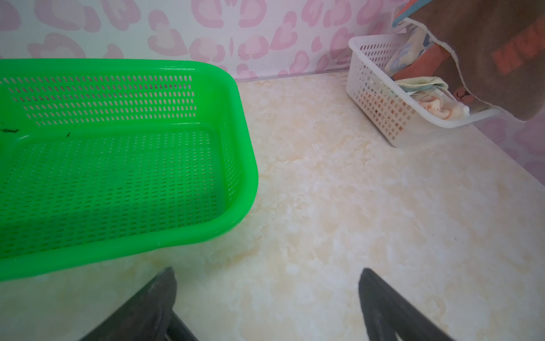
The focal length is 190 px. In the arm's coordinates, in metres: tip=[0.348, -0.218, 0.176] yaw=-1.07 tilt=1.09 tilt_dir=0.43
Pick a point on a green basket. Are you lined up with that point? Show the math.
Green basket: at (245, 165)
Going straight down, the gripper lands at: (245, 301)
Offset right in the image ~ -0.013 m
Offset up in the image ~ 0.119 m
Image right, in the arm's axes = (cos(yaw), sin(yaw)) = (cos(-1.07), sin(-1.07)) = (0.480, -0.877)
Image up, in the arm's axes = (-sin(yaw), cos(yaw)) = (0.877, 0.480)
Move = offset right * image right + offset up * image up = -0.013 * (0.480, -0.877) + 0.119 * (0.877, 0.480) = (0.098, 0.069) m
New position = tip + move = (0.348, -0.218) + (0.098, 0.069) = (0.446, -0.149) m
Distance to move = sqrt(0.098**2 + 0.069**2) = 0.120 m
Lined up (within 0.02 m)? 0.120 >= 0.02, so no
